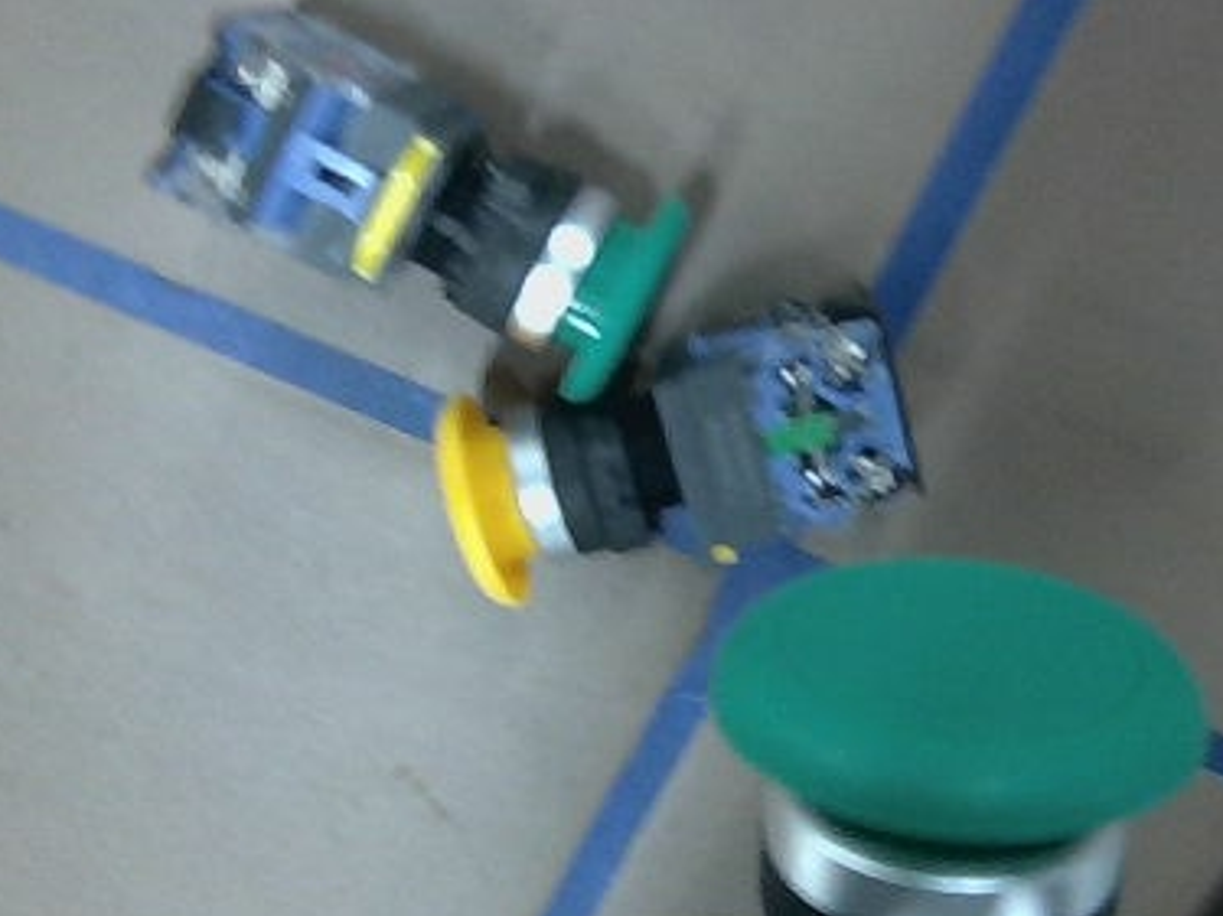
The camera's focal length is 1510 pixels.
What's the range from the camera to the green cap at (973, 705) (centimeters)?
Around 12 centimeters.
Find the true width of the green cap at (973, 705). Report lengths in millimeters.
Around 39 millimeters.
